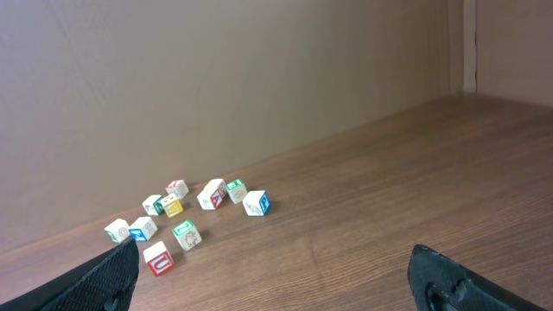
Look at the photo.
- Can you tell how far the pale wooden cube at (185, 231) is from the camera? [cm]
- Maybe 42.9 centimetres.
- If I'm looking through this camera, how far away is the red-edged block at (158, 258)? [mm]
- 396 millimetres from the camera.
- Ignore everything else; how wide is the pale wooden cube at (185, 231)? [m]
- 0.032 metres
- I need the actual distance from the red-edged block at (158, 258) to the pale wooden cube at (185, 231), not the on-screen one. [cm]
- 5.2 centimetres or so.
